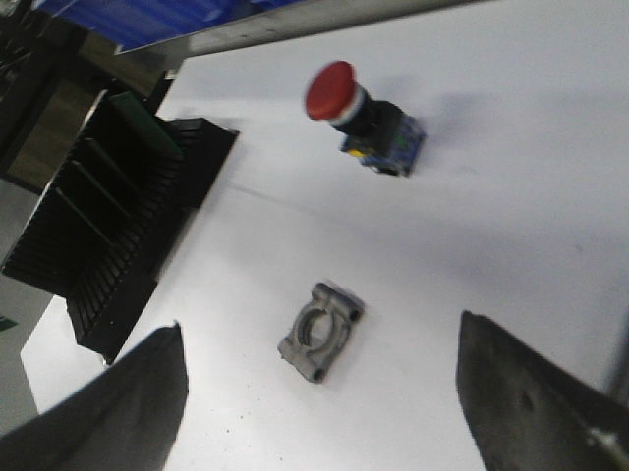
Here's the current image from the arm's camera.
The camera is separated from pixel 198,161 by 49.1 cm.
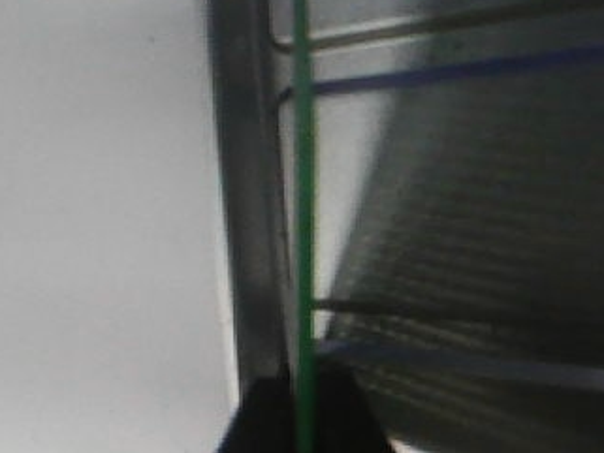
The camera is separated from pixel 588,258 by 12.8 cm.
